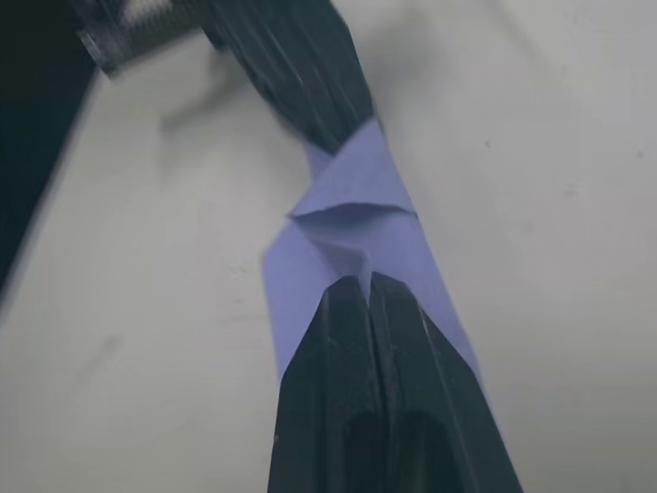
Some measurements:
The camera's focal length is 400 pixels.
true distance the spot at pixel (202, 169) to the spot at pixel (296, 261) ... 0.067 m.
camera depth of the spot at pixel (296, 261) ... 0.118 m.
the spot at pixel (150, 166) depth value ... 0.168 m.
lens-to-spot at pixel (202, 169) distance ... 0.160 m.
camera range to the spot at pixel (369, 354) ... 0.066 m.
